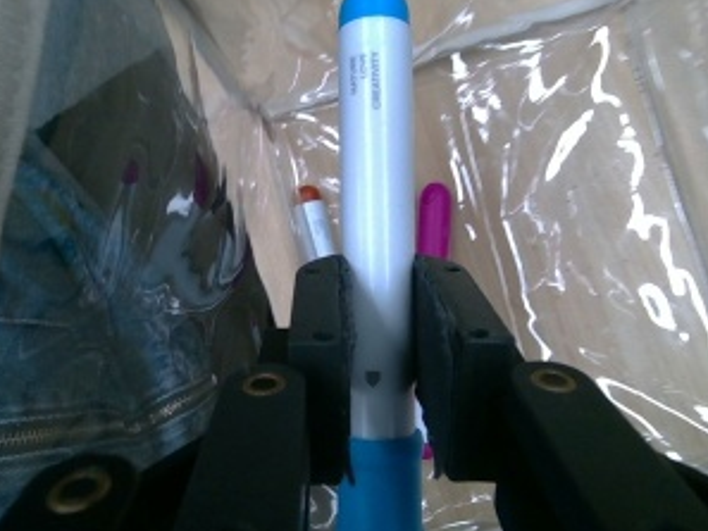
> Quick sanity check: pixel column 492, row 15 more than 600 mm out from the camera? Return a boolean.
False
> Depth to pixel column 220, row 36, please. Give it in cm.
Somewhere near 28.3 cm.
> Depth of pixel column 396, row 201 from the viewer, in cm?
That's 11.6 cm.
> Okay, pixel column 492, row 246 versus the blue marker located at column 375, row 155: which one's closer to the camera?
Should be the blue marker located at column 375, row 155.
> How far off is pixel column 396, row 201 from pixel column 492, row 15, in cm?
Best guess: 20.5 cm.
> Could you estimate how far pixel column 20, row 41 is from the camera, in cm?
7.4 cm from the camera.
